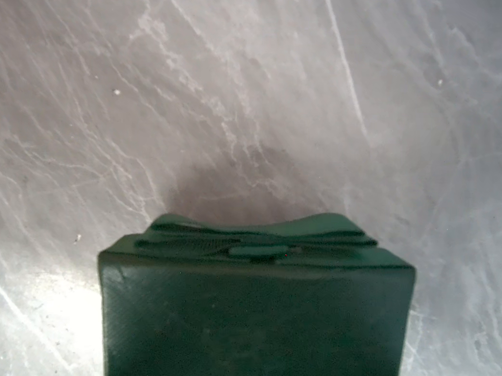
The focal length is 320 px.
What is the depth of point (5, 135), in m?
0.116
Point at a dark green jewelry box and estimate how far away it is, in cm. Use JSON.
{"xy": [257, 320], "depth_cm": 8.7}
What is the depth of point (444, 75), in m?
0.116
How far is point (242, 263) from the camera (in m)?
0.086
